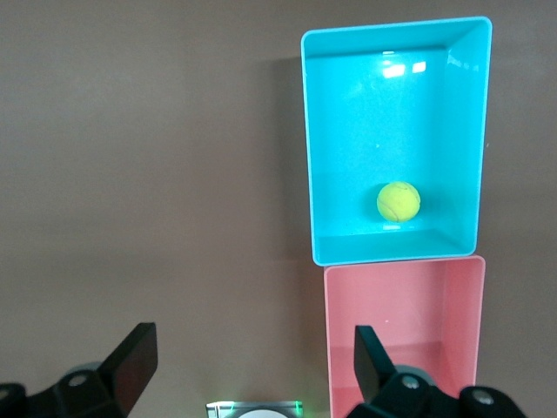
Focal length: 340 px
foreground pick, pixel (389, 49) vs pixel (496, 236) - pixel (389, 49)
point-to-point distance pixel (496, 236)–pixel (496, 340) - 21.1 cm
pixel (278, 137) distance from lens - 54.8 cm
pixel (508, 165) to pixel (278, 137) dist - 38.6 cm
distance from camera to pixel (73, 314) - 63.1 cm
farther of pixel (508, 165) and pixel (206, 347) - pixel (206, 347)
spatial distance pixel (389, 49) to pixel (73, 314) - 72.1 cm
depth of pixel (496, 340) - 63.6 cm
